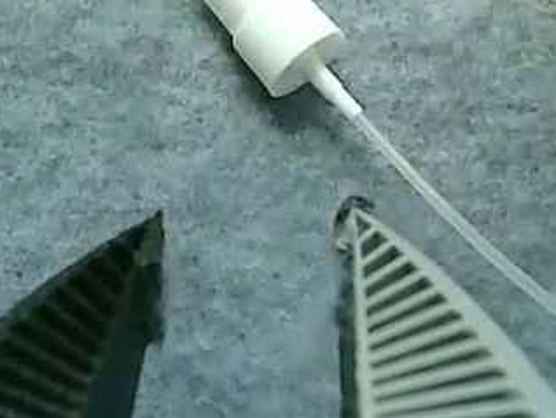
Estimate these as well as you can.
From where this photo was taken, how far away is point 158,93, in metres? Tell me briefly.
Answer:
Looking through the camera, point 158,93 is about 0.197 metres away.
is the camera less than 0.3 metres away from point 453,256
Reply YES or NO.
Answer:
YES
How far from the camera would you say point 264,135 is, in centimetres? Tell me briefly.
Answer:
Relative to the camera, point 264,135 sits at a depth of 19.7 centimetres.
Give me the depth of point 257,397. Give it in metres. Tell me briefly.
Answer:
From where the picture was taken, point 257,397 is about 0.183 metres away.
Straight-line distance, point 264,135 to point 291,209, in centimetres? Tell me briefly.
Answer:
Point 264,135 and point 291,209 sit about 2.0 centimetres from each other.
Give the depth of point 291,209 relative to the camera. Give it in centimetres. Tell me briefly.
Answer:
In camera coordinates, point 291,209 has a depth of 19.3 centimetres.
